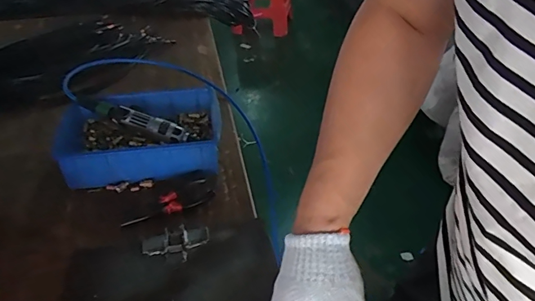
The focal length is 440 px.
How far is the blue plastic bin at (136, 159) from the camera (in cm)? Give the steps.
Endpoints: (52, 148), (221, 126)
True size ≈ 33.0 cm
Size in the image = sqrt((221 - 52)^2 + (148 - 126)^2) = 170 px
Depth = focal length * true size / size in the image = 440 * 33.0 / 170 = 85.4 cm
